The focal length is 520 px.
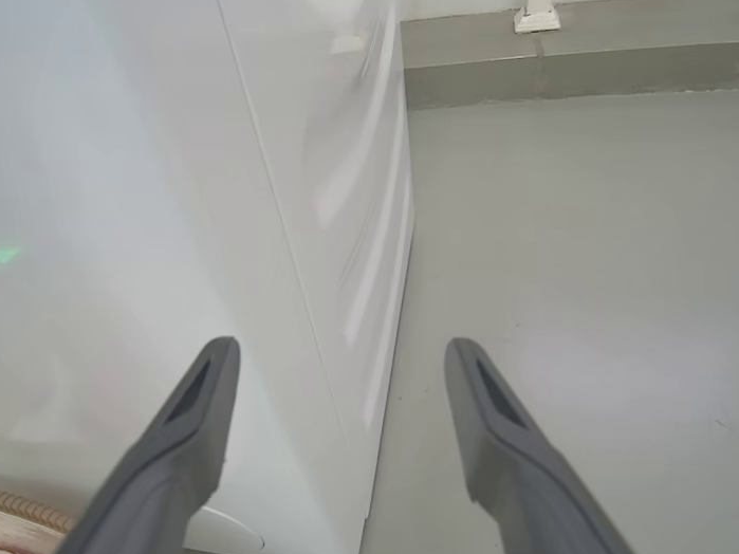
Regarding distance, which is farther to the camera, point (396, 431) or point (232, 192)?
point (396, 431)

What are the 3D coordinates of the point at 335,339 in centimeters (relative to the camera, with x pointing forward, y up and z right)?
(29.9, -3.7, -2.0)

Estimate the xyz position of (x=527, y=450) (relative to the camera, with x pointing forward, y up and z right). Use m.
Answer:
(0.075, -0.024, 0.022)

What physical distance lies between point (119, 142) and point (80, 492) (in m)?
0.287

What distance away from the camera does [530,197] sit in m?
0.687

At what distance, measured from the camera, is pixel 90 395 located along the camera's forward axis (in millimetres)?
222

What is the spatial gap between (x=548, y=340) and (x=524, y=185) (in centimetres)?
26.1

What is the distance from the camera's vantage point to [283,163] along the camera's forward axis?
0.672 ft

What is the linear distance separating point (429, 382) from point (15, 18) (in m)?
0.447

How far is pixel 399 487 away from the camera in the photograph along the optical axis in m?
0.430

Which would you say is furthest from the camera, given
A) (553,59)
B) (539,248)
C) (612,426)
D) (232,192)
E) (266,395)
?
(553,59)

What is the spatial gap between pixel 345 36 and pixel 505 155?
51.9 cm

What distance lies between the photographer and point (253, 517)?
305 mm

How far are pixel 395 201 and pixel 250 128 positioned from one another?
31.3 centimetres

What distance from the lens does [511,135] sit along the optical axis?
0.789 metres

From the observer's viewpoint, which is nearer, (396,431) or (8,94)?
(8,94)

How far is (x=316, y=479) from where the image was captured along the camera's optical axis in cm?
27.4

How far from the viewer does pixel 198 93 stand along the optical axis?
140 mm

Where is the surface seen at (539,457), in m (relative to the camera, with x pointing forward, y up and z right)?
(0.074, -0.025, 0.023)

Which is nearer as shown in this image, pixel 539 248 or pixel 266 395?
pixel 266 395

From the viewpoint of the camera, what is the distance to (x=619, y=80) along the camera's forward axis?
32.08 inches

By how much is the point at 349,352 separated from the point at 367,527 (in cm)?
16.8

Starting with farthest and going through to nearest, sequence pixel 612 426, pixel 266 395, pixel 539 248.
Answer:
pixel 539 248, pixel 612 426, pixel 266 395
